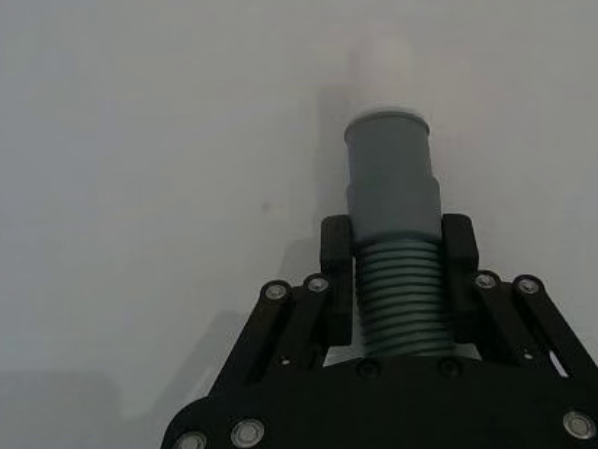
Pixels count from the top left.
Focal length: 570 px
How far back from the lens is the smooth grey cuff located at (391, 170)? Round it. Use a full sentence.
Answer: The camera is separated from the smooth grey cuff located at (391, 170) by 16 cm.
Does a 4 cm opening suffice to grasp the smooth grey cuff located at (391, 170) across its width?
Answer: yes
